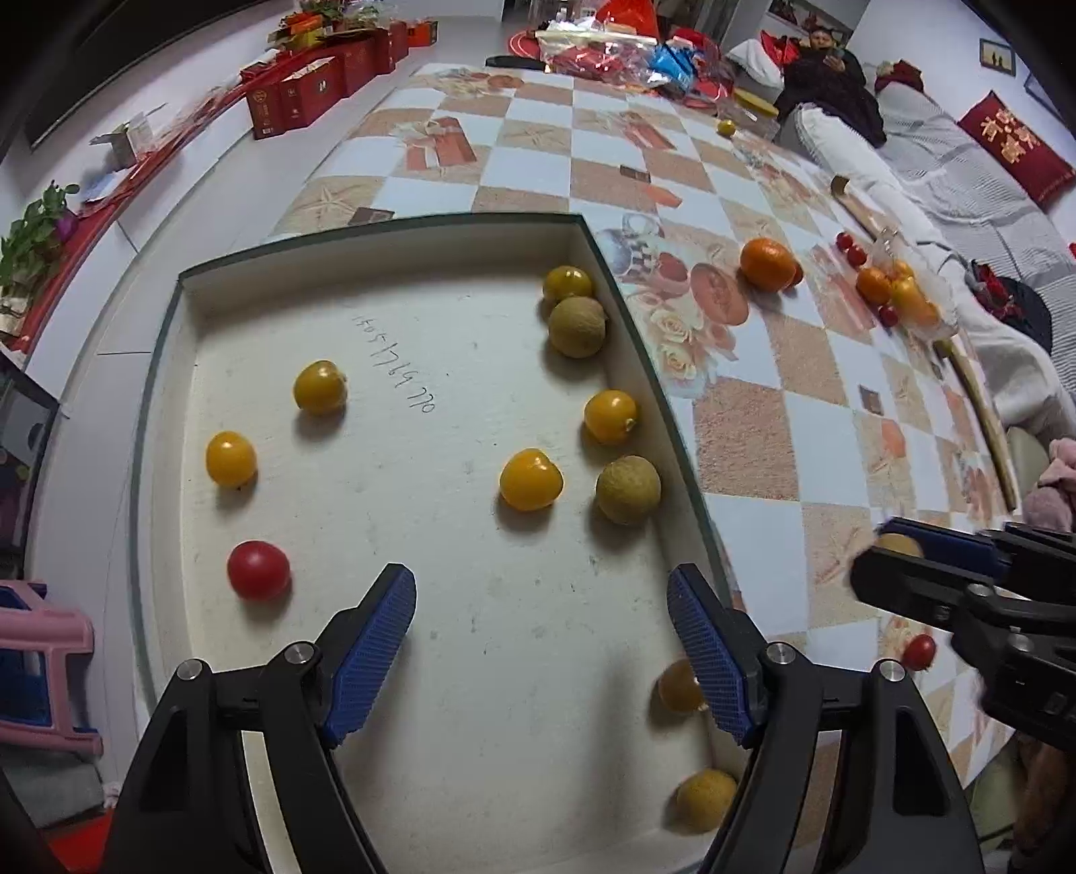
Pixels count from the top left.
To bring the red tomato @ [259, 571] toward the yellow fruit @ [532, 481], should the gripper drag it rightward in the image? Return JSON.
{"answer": "yes"}
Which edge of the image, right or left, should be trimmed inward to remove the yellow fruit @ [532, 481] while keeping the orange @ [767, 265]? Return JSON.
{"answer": "left"}
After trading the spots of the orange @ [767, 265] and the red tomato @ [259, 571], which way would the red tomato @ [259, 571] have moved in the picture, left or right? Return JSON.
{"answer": "right"}
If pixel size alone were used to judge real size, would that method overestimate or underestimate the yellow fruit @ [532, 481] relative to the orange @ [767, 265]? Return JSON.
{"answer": "overestimate"}
